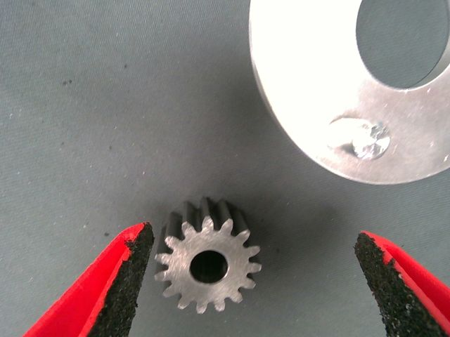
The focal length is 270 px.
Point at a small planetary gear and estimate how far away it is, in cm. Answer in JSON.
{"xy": [205, 256], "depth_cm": 11.4}
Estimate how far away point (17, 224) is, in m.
0.113
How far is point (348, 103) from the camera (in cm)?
11.5
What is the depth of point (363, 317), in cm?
14.9
